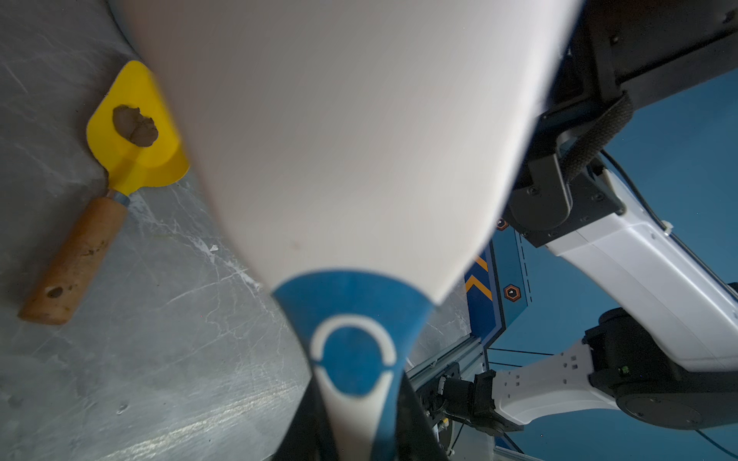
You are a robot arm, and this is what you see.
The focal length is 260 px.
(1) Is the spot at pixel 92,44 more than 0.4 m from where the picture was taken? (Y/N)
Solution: N
